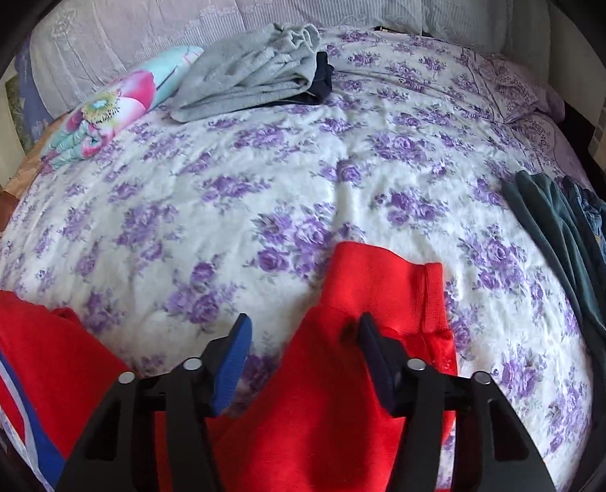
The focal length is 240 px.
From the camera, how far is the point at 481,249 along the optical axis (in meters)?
0.15

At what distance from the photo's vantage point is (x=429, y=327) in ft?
0.38

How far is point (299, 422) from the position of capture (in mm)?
89

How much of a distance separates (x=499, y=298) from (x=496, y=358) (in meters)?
0.05

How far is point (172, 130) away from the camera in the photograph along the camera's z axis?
309 millimetres

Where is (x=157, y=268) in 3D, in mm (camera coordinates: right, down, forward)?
(-110, 16, 154)

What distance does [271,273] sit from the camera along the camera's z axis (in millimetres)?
147

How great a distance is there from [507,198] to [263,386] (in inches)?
11.28

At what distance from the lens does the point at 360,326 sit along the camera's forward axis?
10.5cm

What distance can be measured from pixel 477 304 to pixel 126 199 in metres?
0.35

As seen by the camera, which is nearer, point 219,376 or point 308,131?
point 219,376

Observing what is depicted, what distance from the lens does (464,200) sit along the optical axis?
18.4 centimetres

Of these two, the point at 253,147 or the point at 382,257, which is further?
the point at 253,147

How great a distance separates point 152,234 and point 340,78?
43.2 cm

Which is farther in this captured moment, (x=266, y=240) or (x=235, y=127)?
(x=235, y=127)

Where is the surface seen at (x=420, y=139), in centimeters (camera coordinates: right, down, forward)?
(14.4, -13.4, 24.7)

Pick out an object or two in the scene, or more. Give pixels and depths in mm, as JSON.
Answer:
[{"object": "floral bedspread", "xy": [267, 188], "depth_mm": 194}, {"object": "dark garment", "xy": [323, 78], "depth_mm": 331}]

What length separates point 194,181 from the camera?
21.5 centimetres
